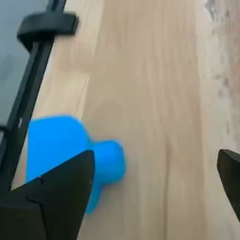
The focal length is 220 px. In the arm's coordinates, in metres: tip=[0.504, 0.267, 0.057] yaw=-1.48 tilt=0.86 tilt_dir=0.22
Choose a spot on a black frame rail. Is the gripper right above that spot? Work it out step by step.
Black frame rail: pixel (30, 87)
Where the gripper would land: (159, 179)
Error right in the picture ≈ -0.111 m
Error up in the picture ≈ 0.082 m
Picture right, in the arm's axes = (cos(yaw), sin(yaw)) = (cos(-1.48), sin(-1.48)) = (0.091, -0.996)
Picture up, in the arm's axes = (-sin(yaw), cos(yaw)) = (0.996, 0.091)
Move = error right · picture right + error up · picture up = -0.111 · (0.091, -0.996) + 0.082 · (0.996, 0.091) = (0.072, 0.118) m
Target = tip + move = (0.504, 0.267) + (0.072, 0.118) = (0.576, 0.385) m
Length of the move = √(0.072² + 0.118²) = 0.138 m
Lined up (within 0.02 m)? 0.138 ≥ 0.02, so no
